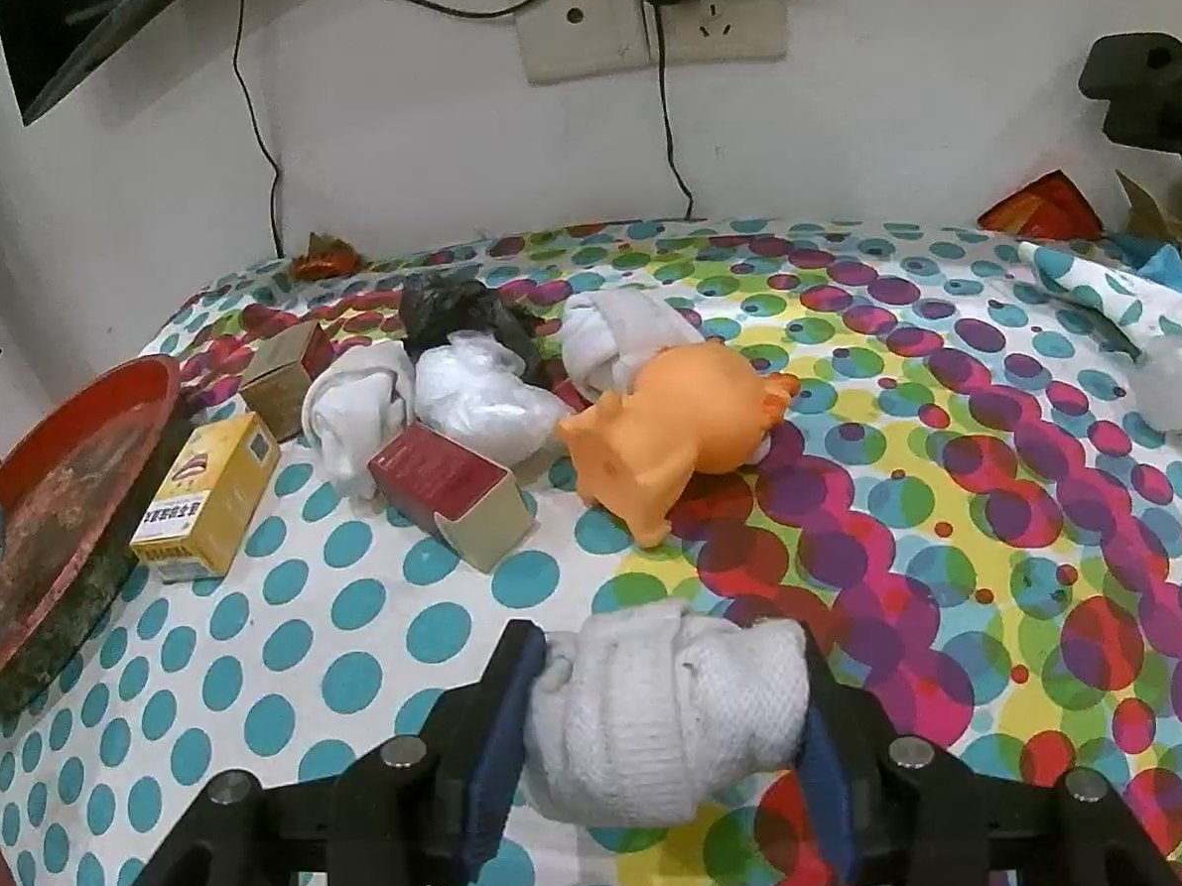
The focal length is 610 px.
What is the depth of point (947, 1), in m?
0.256
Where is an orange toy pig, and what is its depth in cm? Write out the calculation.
Pixel: (702, 410)
Edge pixels: (588, 502), (744, 358)
Size in the image = sqrt((744 - 588)^2 + (502 - 358)^2) = 212 px
Physical size ≈ 7.5 cm
Depth = focal length * physical size / size in the image = 610 * 7.5 / 212 = 21.6 cm
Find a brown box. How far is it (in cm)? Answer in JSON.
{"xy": [294, 356], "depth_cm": 27.0}
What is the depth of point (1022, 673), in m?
0.153
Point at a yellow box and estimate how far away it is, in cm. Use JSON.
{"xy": [199, 513], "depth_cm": 21.7}
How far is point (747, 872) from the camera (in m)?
0.130
